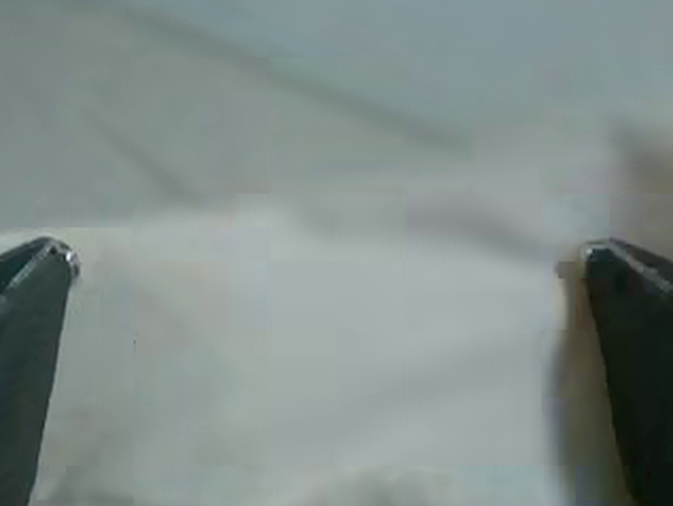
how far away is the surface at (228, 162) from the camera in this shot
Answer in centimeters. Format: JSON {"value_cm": 80.7}
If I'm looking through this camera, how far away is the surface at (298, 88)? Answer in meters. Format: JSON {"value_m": 0.917}
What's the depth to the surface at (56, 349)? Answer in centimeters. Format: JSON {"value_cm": 10.6}
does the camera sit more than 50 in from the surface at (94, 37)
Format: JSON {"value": false}
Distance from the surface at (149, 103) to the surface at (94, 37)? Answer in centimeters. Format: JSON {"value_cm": 13.3}
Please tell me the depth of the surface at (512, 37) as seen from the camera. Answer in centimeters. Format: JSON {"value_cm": 85.1}
